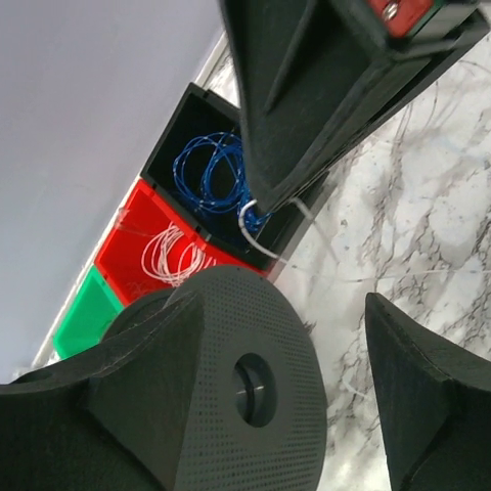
(1) what's the forward distance to the marble from the fingertips along the tool axis
Solution: 6.8 in
(2) In image terms, is the marble left of the end effector? Reply YES or NO.
Solution: NO
